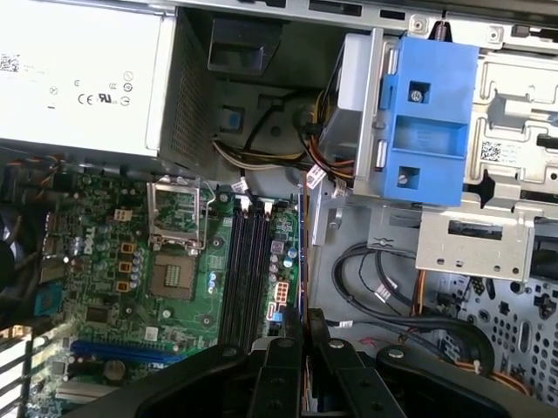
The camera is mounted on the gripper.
[INFO] the blue drive cage at pixel (427, 97) width (real) (centimetres): 4.1
[INFO] length (the blue drive cage at pixel (427, 97)) (centimetres): 8.1
[INFO] the blue drive cage at pixel (427, 97) vs the green motherboard farther: green motherboard
